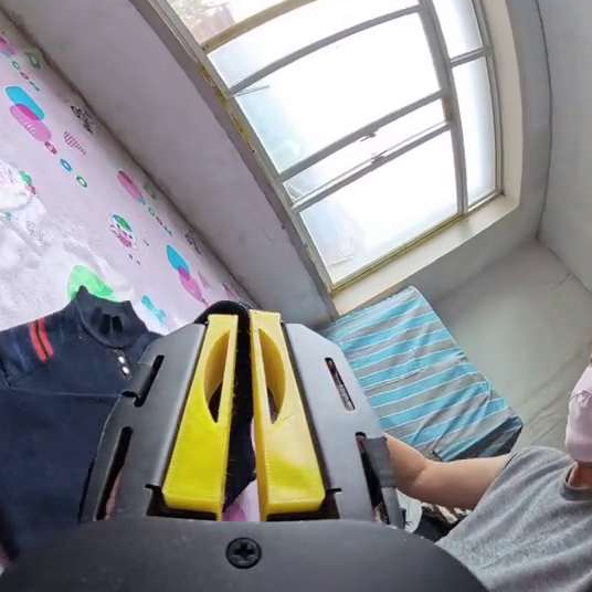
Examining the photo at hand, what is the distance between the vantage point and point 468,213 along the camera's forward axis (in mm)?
2317

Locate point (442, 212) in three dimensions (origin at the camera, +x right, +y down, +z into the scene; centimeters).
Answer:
(114.7, -64.2, 226.7)

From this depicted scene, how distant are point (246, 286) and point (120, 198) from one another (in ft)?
3.302

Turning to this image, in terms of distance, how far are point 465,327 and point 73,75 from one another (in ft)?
9.733

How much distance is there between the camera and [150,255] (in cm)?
79.6

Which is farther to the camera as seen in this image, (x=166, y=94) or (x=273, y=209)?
(x=273, y=209)

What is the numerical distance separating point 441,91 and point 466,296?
1666 millimetres

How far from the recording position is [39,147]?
486 mm

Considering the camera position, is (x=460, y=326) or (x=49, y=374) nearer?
(x=49, y=374)

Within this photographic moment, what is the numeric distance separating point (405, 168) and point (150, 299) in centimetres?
183.2

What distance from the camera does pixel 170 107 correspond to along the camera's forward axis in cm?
103.2

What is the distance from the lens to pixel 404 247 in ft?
7.611

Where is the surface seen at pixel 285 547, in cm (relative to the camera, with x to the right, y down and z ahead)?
(0.0, 4.5, 4.5)

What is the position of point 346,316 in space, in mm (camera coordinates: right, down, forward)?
(349, 137, 2145)

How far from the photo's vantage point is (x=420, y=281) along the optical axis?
232.9 cm

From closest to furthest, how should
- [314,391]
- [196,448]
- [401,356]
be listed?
[196,448] → [314,391] → [401,356]

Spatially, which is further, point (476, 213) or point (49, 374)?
point (476, 213)

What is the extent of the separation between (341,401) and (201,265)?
120.3cm

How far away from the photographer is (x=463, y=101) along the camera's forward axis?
1.687 meters

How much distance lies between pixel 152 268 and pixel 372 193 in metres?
1.588

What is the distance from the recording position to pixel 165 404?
74 millimetres

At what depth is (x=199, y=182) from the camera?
1280 millimetres

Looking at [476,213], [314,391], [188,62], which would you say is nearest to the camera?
[314,391]
